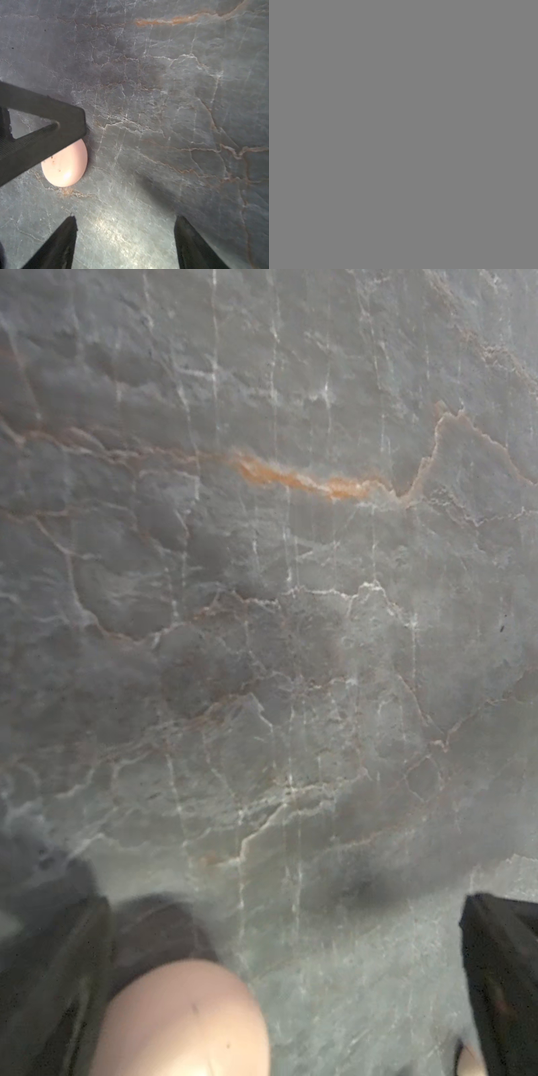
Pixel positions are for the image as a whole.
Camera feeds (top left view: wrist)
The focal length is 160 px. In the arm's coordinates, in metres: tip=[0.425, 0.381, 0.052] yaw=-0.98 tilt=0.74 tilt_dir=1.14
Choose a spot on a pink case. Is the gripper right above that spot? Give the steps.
Pink case: at (68, 168)
Spot straight below the gripper: (142, 208)
Offset right in the picture ≈ -0.061 m
Offset up in the picture ≈ 0.030 m
Picture right, in the arm's axes = (cos(yaw), sin(yaw)) = (cos(-0.98), sin(-0.98)) = (0.557, -0.830)
Picture up, in the arm's axes = (-sin(yaw), cos(yaw)) = (0.830, 0.557)
Move = offset right × picture right + offset up × picture up = -0.061 × (0.557, -0.830) + 0.030 × (0.830, 0.557) = (-0.009, 0.067) m
Target = tip + move = (0.425, 0.381) + (-0.009, 0.067) = (0.416, 0.448) m
Distance to move = √((-0.009)² + 0.067²) = 0.068 m
Lined up (within 0.02 m)? 0.068 ≥ 0.02, so no
